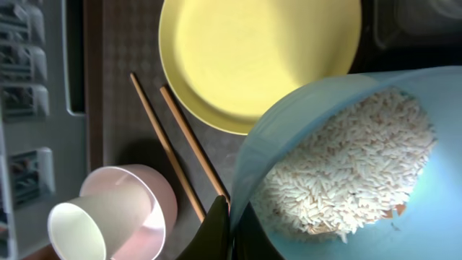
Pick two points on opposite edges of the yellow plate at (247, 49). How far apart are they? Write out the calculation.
Actual size ≈ 17.6 cm
Opposite edges: (163, 67), (349, 67)
Apparent size = 349 - 163 = 186 px
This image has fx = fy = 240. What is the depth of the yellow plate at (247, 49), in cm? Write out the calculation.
Distance = focal length * actual size / apparent size = 240 * 17.6 / 186 = 22.7 cm
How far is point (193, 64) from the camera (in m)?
0.25
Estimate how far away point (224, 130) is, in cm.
23.5
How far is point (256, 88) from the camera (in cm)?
23.5
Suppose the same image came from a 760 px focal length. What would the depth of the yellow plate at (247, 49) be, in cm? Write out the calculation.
Distance = focal length * actual size / apparent size = 760 * 17.6 / 186 = 71.9 cm
